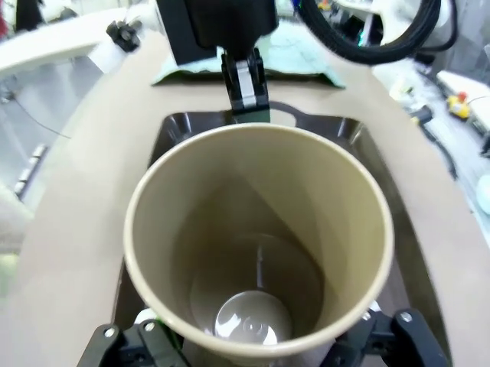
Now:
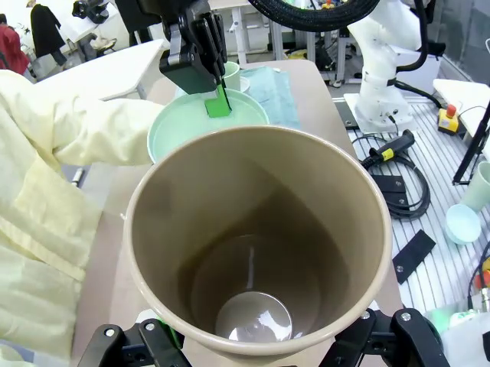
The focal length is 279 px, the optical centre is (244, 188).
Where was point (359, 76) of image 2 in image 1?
hidden
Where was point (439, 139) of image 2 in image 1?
[452, 122]
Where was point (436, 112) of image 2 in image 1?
[444, 99]
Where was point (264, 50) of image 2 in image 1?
hidden
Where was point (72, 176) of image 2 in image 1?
[34, 151]
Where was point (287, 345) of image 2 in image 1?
on the gripper
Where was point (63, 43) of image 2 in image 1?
[44, 22]
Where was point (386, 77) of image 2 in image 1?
hidden
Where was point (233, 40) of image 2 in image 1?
hidden
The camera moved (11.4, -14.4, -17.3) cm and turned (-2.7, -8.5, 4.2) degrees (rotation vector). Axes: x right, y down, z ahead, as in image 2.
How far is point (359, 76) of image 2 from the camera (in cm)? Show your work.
Match in image 1: hidden, so can't triangulate
Depth ≈ 246.4 cm
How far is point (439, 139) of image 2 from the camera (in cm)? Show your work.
Match in image 1: (452, 122)
Lens distortion: too large to triangulate
Depth ≈ 80.2 cm
